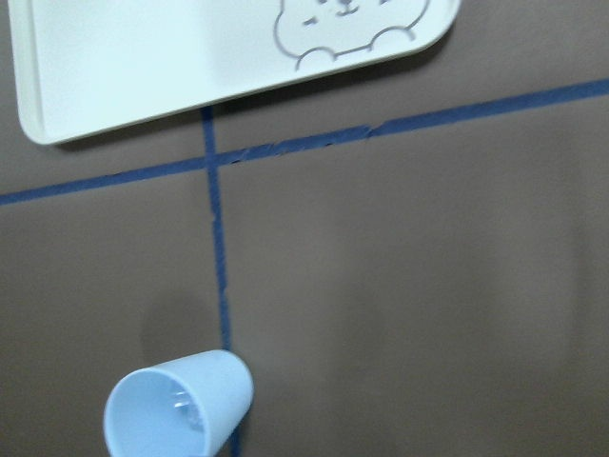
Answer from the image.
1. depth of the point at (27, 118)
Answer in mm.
398 millimetres
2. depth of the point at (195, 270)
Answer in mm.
354 millimetres
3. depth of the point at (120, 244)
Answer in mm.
377 millimetres
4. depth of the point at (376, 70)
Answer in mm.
308 millimetres
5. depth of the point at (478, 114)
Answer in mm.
288 millimetres
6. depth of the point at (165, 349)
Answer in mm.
363 millimetres
